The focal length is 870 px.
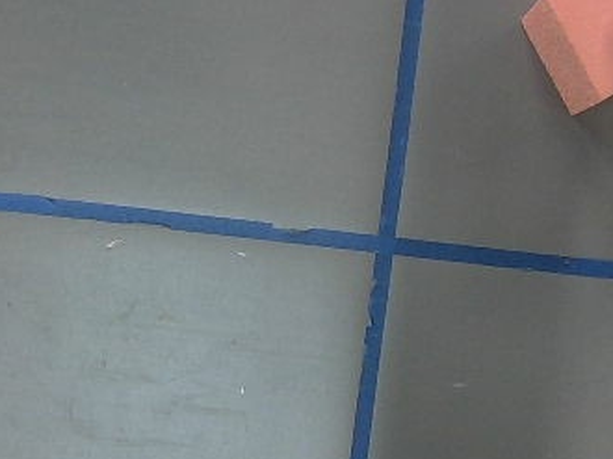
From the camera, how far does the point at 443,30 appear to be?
1.576 feet

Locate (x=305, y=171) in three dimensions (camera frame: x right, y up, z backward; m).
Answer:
(0.000, 0.032, -0.486)

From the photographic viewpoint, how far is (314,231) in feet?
1.60

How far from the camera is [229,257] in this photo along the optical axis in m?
0.49

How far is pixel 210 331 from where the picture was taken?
492 millimetres

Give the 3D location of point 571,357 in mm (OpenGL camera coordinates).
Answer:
(148, -72, -480)

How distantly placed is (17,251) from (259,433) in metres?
0.17

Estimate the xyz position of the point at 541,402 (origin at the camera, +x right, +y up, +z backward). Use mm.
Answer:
(133, -97, -481)

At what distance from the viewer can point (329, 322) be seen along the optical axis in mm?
487

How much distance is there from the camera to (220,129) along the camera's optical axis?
1.603ft

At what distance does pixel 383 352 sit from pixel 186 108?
0.17 meters

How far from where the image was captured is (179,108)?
1.607 feet

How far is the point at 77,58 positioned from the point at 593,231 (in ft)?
0.99

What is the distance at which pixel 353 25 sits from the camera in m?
0.48

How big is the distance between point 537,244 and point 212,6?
0.727ft

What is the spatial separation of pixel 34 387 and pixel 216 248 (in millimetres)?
133

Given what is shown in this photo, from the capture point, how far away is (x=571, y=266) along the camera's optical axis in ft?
1.57

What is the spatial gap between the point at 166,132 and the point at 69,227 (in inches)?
3.01
